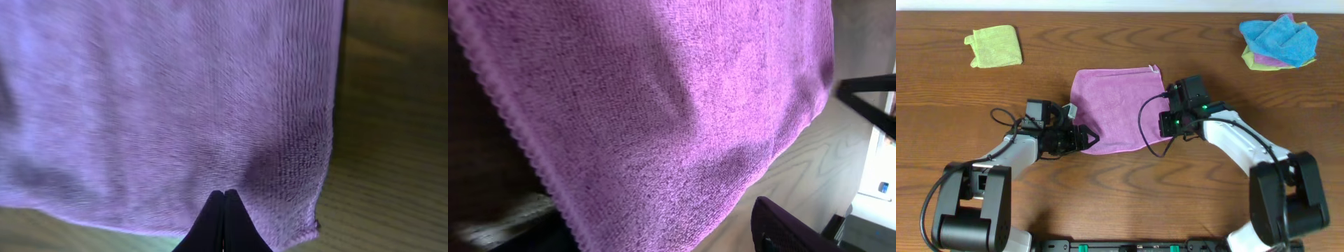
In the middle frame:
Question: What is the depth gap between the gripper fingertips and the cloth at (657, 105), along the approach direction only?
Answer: 29 millimeters

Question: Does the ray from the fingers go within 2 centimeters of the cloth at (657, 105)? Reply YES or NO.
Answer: NO

